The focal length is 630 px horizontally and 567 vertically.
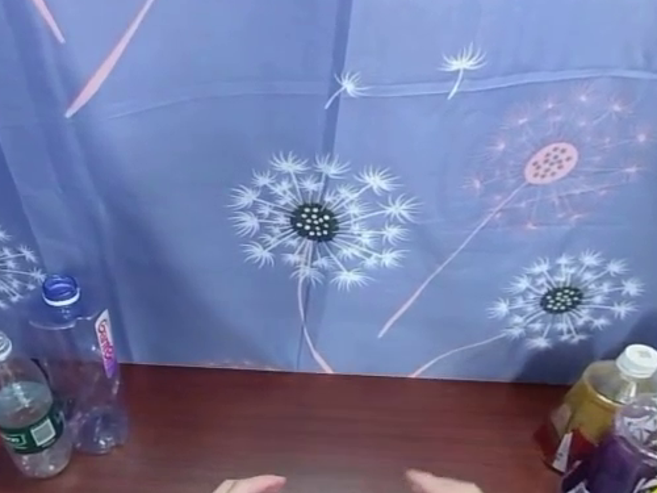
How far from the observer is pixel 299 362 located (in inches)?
29.80

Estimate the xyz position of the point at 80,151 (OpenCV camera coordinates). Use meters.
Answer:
(-0.214, -0.092, 0.532)

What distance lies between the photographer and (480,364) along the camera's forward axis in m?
0.759

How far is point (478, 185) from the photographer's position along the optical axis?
581mm

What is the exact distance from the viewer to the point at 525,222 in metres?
0.617

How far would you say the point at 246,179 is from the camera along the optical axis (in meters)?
0.591

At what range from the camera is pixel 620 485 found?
1.933 feet

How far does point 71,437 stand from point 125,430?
2.41 inches

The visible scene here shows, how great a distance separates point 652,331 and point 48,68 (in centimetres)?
65.6

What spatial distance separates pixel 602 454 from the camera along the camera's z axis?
0.600 meters

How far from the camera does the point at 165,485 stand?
2.066 feet

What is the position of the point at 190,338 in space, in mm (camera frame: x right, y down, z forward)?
(-163, 119, 720)

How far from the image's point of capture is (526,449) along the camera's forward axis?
707 millimetres

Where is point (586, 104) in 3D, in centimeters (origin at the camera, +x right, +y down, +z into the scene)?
(19.4, -11.8, 54.7)

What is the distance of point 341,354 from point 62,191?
1.236 ft
